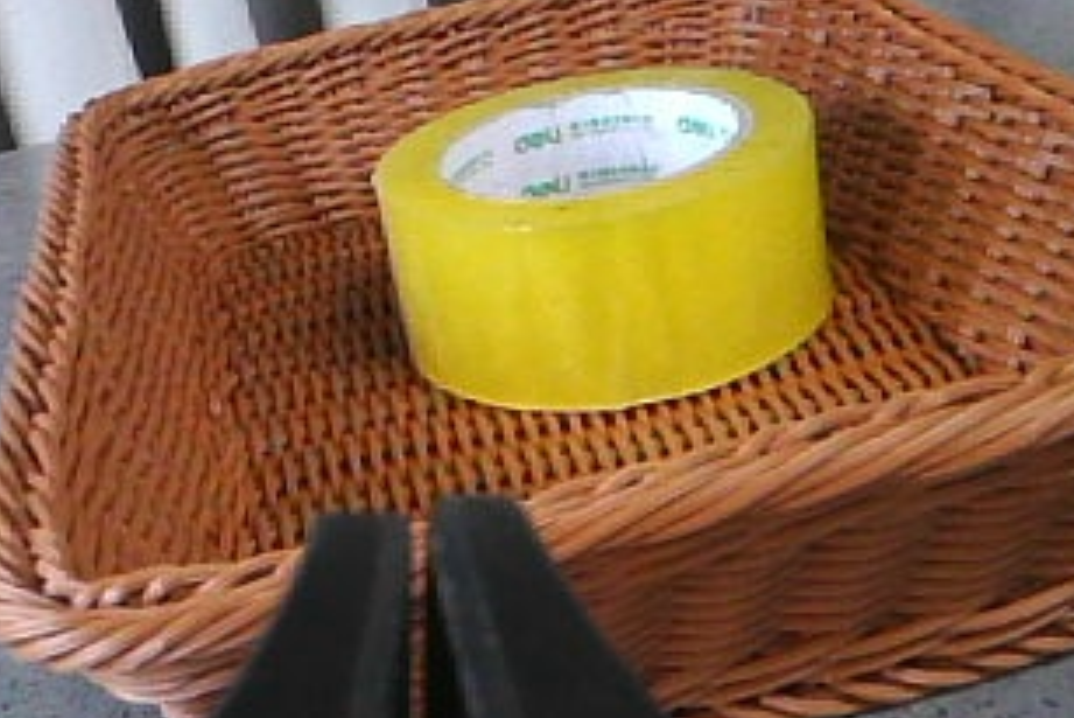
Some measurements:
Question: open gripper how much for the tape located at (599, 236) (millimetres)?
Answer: 103 millimetres

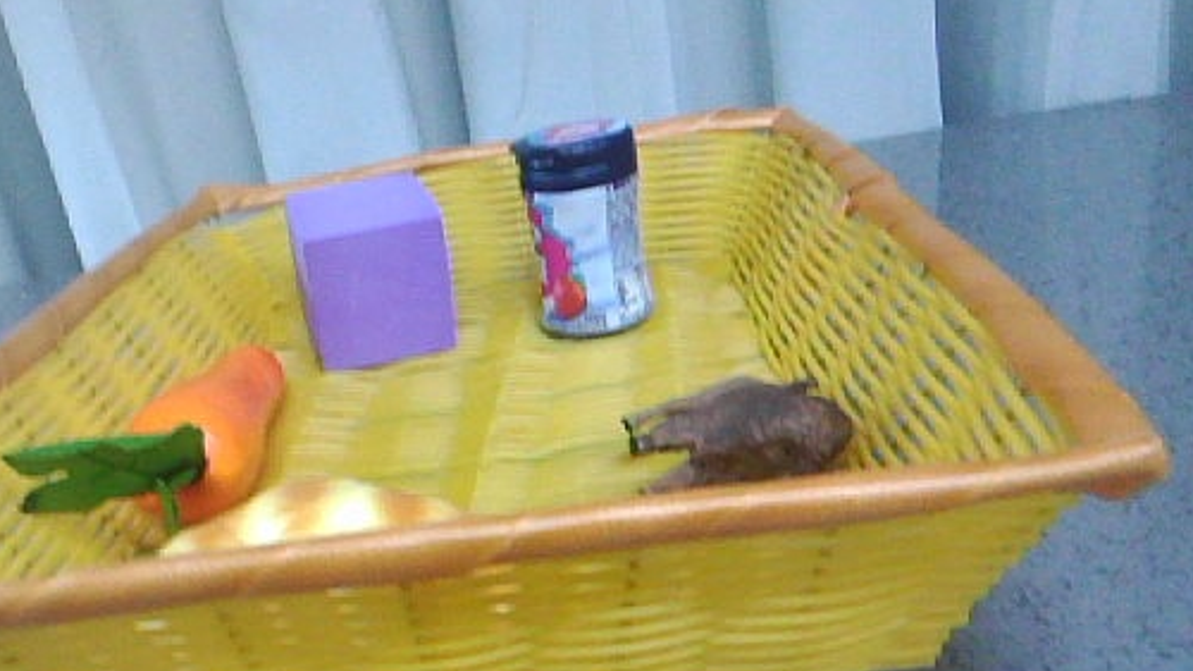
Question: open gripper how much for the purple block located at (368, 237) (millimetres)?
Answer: 60 millimetres

